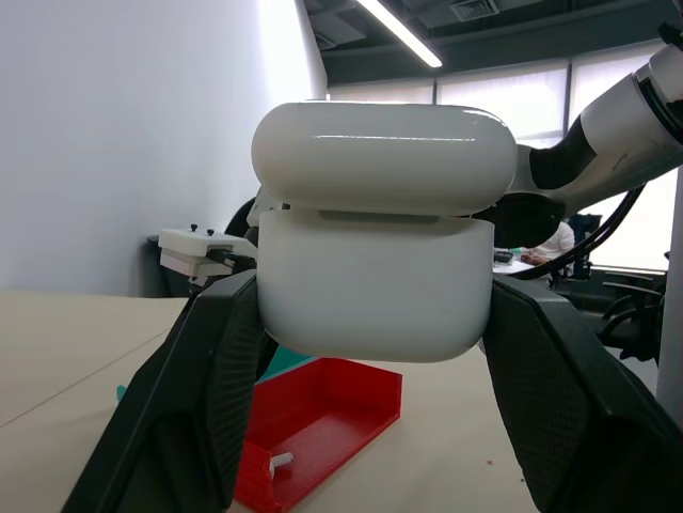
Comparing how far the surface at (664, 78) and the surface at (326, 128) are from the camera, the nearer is the surface at (326, 128).
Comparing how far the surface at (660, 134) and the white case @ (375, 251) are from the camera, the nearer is the white case @ (375, 251).
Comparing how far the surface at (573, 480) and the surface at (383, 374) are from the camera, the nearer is the surface at (573, 480).
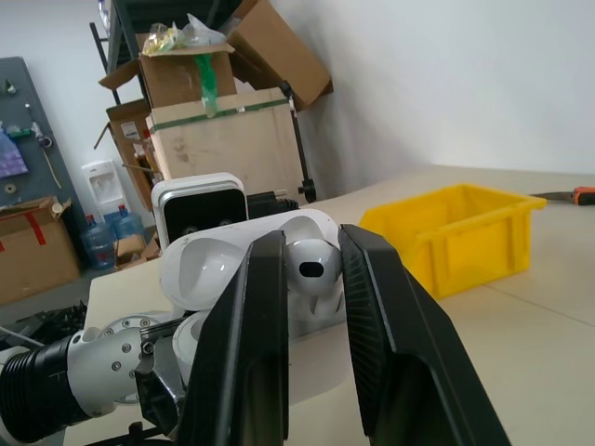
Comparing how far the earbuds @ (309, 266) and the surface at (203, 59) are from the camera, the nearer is the earbuds @ (309, 266).
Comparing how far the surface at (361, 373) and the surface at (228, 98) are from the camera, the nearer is the surface at (361, 373).
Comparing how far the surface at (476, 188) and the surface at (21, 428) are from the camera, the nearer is the surface at (21, 428).
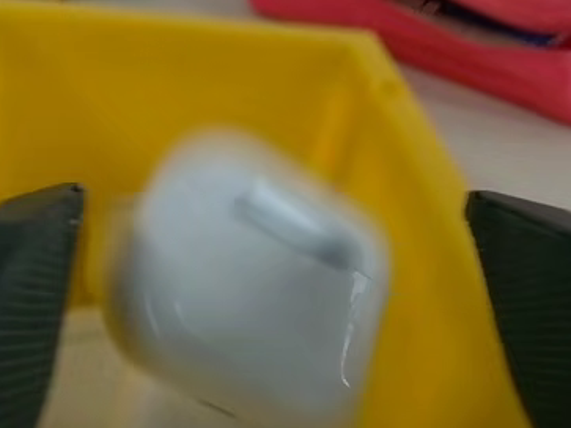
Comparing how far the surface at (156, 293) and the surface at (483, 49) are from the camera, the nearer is the surface at (156, 293).
